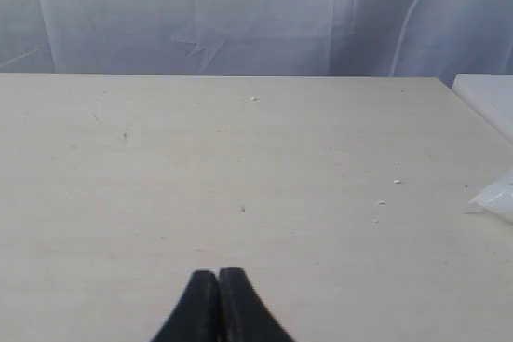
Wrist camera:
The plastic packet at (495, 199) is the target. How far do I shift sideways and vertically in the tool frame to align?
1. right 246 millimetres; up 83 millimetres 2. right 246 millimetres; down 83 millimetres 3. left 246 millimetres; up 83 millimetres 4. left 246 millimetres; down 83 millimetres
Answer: 2.
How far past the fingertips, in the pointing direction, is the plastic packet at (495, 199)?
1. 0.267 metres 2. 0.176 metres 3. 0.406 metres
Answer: 1.
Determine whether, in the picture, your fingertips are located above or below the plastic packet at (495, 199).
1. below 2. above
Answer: 1.
